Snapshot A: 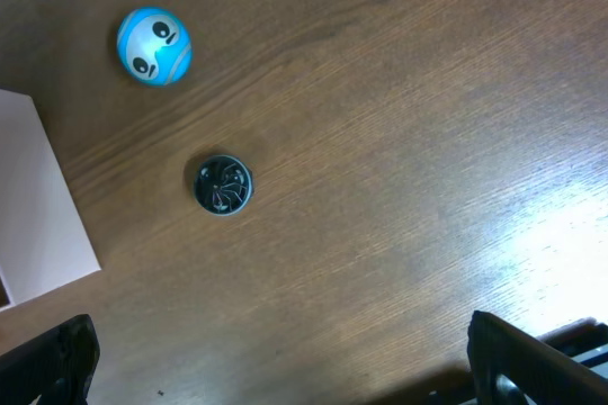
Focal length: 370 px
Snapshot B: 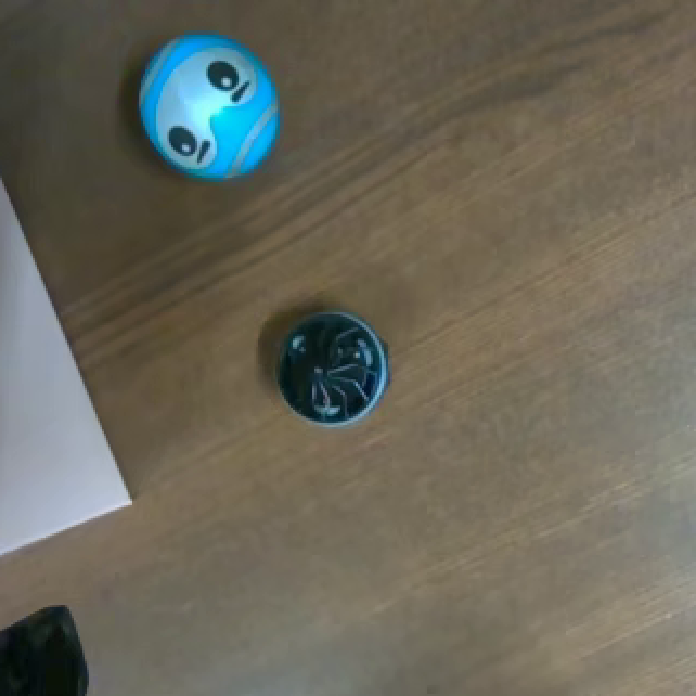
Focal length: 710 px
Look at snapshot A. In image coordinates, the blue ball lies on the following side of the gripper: left.
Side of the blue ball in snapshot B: left.
